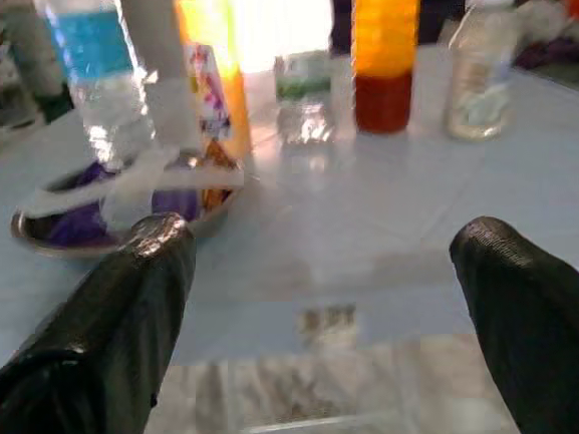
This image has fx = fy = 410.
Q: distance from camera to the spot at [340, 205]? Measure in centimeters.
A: The depth of the spot at [340, 205] is 28.9 centimeters.
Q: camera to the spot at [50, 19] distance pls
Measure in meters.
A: The camera is separated from the spot at [50, 19] by 0.299 meters.
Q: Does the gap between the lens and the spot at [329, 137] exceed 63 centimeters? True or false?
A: False.
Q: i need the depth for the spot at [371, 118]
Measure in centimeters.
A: Relative to the camera, the spot at [371, 118] sits at a depth of 39.8 centimeters.
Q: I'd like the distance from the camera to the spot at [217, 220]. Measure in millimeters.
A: The spot at [217, 220] appears at a camera distance of 258 millimeters.
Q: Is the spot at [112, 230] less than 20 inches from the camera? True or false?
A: True.
